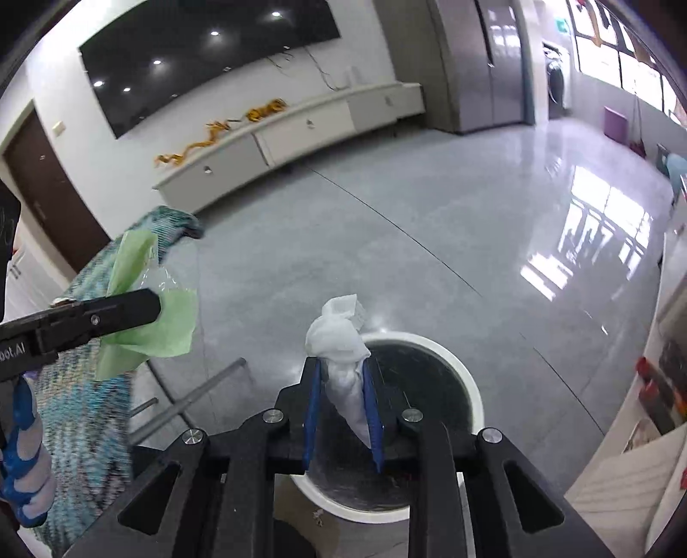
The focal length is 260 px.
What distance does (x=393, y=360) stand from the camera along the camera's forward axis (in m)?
0.383

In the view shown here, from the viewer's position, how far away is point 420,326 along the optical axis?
0.664m

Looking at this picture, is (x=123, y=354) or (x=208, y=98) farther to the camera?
(x=208, y=98)

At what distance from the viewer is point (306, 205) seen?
1.211 m

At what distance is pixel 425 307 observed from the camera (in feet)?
2.280

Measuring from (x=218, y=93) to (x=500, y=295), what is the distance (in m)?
1.809

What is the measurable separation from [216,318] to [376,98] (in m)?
1.586

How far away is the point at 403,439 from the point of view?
0.073 metres

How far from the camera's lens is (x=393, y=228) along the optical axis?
0.937 meters

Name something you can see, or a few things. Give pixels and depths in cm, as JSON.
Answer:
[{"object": "wrapper", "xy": [167, 327], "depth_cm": 11.8}, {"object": "crumpled white tissue", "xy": [339, 338], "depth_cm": 12.6}, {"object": "bin", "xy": [473, 404], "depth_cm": 26.9}]

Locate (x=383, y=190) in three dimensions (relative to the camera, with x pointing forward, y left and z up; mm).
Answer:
(1133, -204, 501)

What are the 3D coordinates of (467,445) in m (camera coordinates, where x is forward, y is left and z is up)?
(0.067, -0.040, -0.046)

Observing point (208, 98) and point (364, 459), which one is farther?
point (208, 98)

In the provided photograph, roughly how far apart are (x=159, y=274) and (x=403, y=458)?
14.1 cm

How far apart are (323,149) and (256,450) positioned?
1924 mm

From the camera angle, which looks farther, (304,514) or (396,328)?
(396,328)

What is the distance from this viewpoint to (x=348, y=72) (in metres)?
1.356

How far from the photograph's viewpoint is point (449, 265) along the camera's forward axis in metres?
0.763
